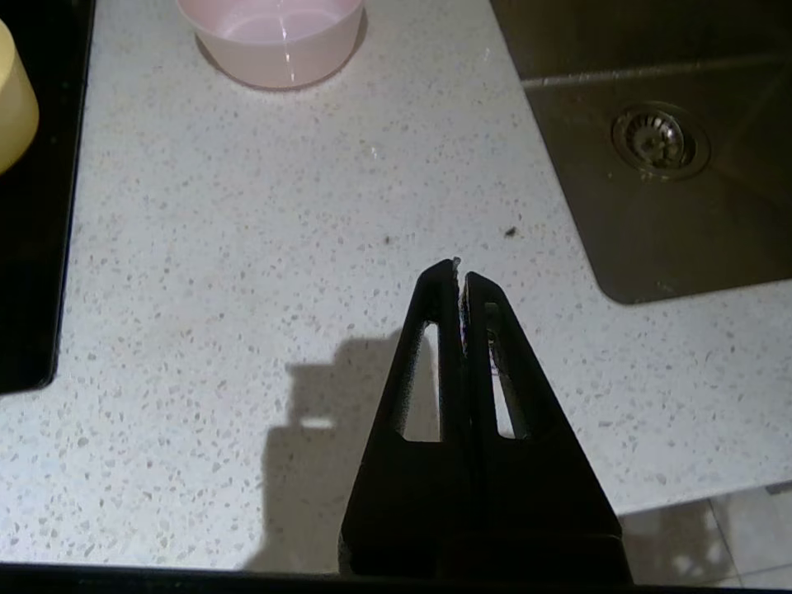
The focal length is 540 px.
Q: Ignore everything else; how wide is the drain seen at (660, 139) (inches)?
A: Around 4.7 in
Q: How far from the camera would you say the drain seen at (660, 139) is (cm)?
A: Around 65.6 cm
